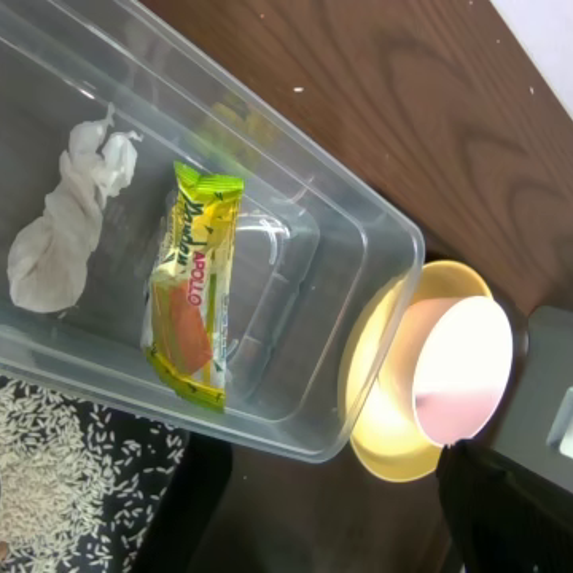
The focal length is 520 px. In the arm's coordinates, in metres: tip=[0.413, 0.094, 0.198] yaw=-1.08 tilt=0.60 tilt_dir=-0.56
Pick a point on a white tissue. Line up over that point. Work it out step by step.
White tissue: at (56, 241)
Spot straight below the gripper: (22, 302)
Error right in the image ≈ 0.017 m
Error up in the image ≈ 0.028 m
Image right, in the arm's axes = (cos(yaw), sin(yaw)) = (cos(-1.08), sin(-1.08)) = (0.471, -0.882)
Image up, in the arm's axes = (-sin(yaw), cos(yaw)) = (0.882, 0.471)
Move = error right × image right + error up × image up = 0.017 × (0.471, -0.882) + 0.028 × (0.882, 0.471) = (0.033, -0.002) m
New position = tip + move = (0.413, 0.094) + (0.033, -0.002) = (0.446, 0.092) m
Length of the move = √(0.033² + (-0.002)²) = 0.033 m
Lined up to begin with (within 0.02 m)? 0.033 ≥ 0.02, so no
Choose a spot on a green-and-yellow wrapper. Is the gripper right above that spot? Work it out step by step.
Green-and-yellow wrapper: at (190, 279)
Spot straight below the gripper: (22, 302)
Error right in the image ≈ 0.077 m
Error up in the image ≈ 0.009 m
Image right, in the arm's axes = (cos(yaw), sin(yaw)) = (cos(-1.08), sin(-1.08)) = (0.471, -0.882)
Image up, in the arm's axes = (-sin(yaw), cos(yaw)) = (0.882, 0.471)
Move = error right × image right + error up × image up = 0.077 × (0.471, -0.882) + 0.009 × (0.882, 0.471) = (0.044, -0.064) m
New position = tip + move = (0.413, 0.094) + (0.044, -0.064) = (0.457, 0.030) m
Length of the move = √(0.044² + (-0.064)²) = 0.078 m
Lined up (within 0.02 m)? 0.078 ≥ 0.02, so no
